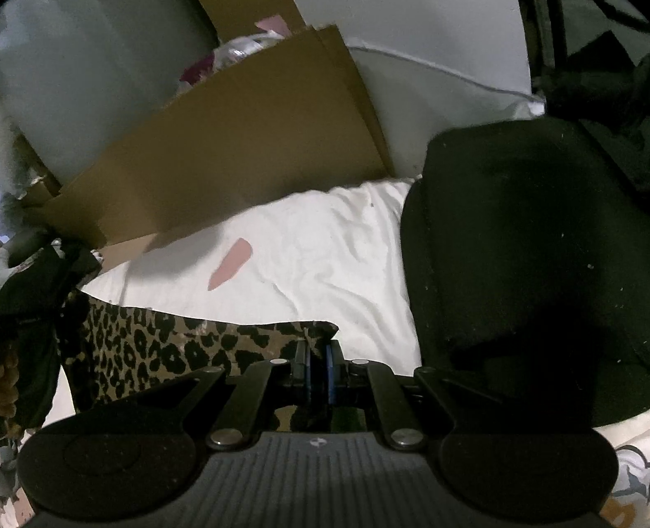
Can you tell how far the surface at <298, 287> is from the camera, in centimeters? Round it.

around 28 centimeters

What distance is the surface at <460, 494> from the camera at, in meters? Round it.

around 0.04 meters

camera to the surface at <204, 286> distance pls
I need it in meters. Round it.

around 0.35 meters

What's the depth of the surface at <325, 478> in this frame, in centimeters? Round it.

around 5 centimeters

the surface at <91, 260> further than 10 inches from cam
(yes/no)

yes

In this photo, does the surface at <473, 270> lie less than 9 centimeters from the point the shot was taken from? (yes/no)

no

